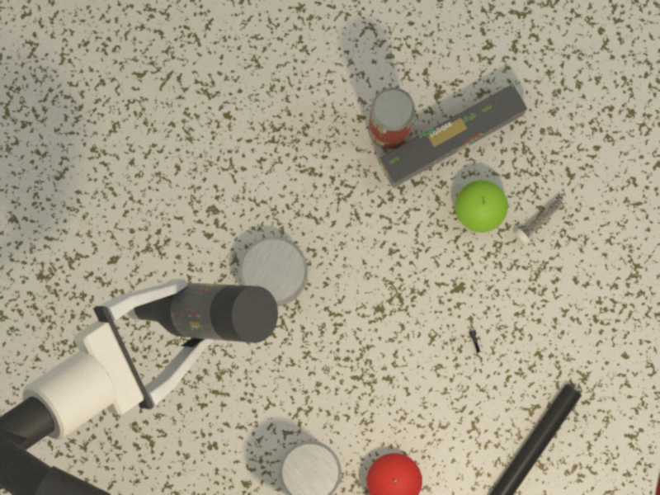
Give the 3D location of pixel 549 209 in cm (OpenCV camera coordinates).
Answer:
(27.6, -4.7, 236.0)

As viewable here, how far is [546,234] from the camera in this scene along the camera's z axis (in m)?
2.372

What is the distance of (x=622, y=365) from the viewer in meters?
2.352

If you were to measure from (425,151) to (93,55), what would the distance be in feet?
1.449

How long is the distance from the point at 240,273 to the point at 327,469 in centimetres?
27.6

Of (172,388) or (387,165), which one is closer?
(172,388)

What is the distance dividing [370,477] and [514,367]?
0.761ft

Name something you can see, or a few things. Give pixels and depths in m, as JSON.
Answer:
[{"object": "can", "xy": [310, 469], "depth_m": 2.225}, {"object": "bottle", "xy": [214, 313], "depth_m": 1.975}]

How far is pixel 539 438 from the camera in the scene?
7.595ft

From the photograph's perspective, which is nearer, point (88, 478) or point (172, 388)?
point (172, 388)

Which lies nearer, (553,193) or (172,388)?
(172,388)

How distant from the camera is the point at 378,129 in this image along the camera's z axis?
228.3 centimetres

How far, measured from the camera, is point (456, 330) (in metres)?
2.356

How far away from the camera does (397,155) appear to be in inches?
92.10

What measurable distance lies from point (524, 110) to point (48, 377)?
29.01 inches

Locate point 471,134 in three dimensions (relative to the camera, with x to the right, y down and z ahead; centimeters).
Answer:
(17.6, -14.1, 234.3)

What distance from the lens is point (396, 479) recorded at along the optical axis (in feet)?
7.449

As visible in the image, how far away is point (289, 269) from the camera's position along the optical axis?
2330mm
